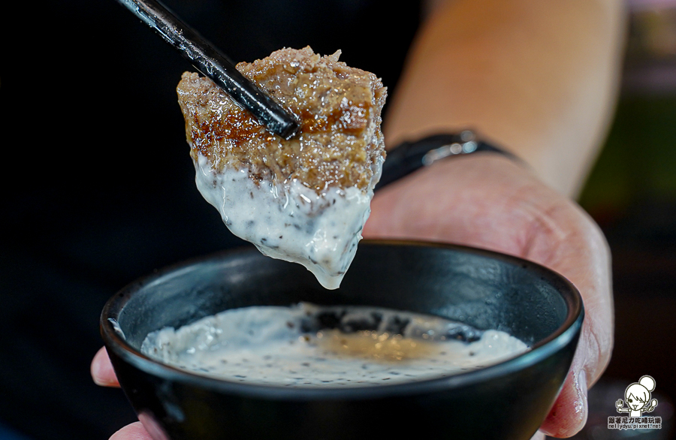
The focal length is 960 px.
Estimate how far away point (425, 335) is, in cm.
27.2
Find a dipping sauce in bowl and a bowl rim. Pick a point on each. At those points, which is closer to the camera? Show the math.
Dipping sauce in bowl: pixel (327, 348), depth ≈ 27.0 cm
Bowl rim: pixel (340, 393), depth ≈ 19.1 cm
Depths: 19.1 < 27.0
Closer to the camera: bowl rim
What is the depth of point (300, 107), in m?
0.227
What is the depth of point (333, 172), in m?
0.225
